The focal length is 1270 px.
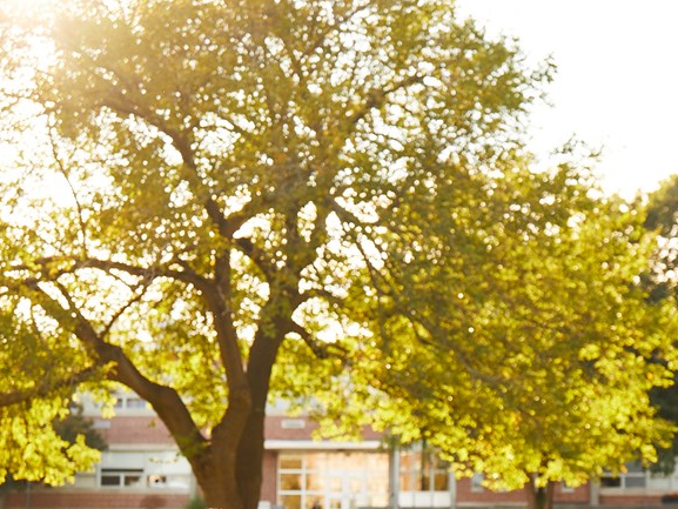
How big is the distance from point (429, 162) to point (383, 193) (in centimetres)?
88

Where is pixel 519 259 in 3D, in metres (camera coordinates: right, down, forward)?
(2.62, 0.07, 18.33)

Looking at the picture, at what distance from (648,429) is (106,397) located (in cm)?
954

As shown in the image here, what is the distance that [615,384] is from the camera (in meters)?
19.4

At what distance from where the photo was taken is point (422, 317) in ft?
57.0

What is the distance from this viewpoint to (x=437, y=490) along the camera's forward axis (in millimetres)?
63829

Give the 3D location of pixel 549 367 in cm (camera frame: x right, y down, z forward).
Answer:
(301, 161, 1805)

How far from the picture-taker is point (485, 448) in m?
19.8

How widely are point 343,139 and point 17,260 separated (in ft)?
16.7

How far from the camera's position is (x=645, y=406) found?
2001cm

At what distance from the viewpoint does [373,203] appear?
56.9 ft

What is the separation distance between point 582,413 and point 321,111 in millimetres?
5646

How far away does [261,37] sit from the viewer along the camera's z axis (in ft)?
59.5

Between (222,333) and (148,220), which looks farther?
(222,333)

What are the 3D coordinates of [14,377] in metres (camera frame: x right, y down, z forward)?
(-5.01, 1.91, 19.63)

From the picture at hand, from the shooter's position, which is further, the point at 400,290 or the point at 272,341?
the point at 272,341

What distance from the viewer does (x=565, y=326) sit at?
18.3 meters

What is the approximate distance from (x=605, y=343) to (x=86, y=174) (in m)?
8.02

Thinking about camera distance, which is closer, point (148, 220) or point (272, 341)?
point (148, 220)

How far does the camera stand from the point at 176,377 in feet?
81.2

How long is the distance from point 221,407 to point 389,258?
859 cm
